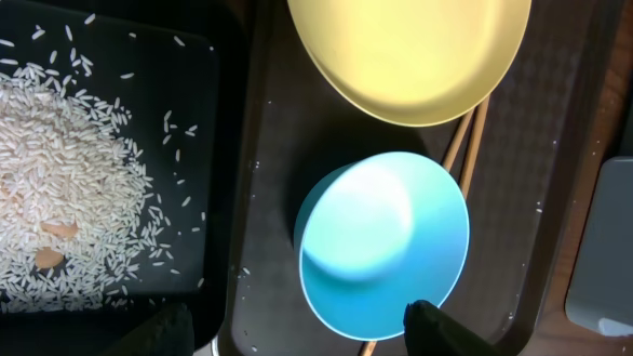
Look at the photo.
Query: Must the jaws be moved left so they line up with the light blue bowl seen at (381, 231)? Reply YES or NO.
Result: NO.
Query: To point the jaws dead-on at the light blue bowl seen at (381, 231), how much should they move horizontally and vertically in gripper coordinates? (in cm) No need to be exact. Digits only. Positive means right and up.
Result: (6, -7)
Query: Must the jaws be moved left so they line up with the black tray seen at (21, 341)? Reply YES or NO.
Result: YES.
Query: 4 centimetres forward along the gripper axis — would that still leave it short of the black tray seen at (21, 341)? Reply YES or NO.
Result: YES.
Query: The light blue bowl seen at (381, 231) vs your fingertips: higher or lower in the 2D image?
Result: Higher.
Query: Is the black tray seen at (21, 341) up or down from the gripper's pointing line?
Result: down
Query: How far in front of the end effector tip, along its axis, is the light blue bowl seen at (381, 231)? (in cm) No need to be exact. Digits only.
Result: 15
